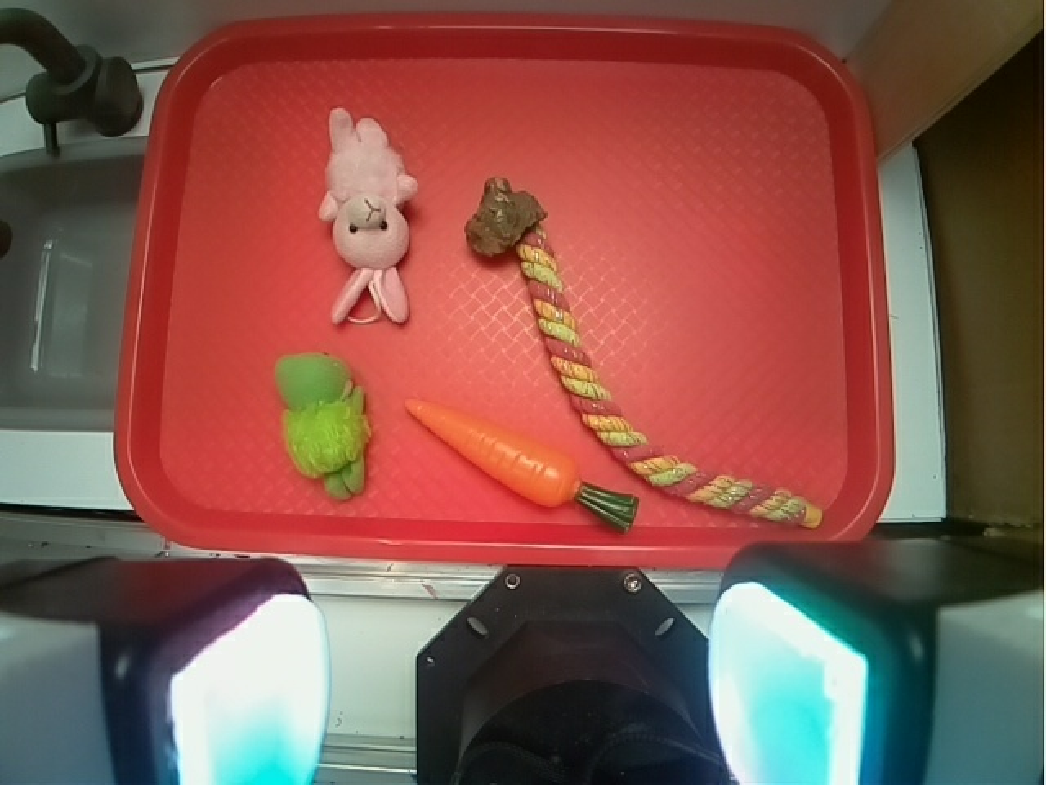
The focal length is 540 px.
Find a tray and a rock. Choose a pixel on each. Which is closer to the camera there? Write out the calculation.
Tray: pixel (734, 198), depth: about 31.5 cm
Rock: pixel (504, 218), depth: about 28.4 cm
Compare the depths: 28.4 < 31.5
Closer: rock
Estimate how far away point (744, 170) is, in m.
0.316
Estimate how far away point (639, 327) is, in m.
0.309
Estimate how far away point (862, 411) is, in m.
0.295
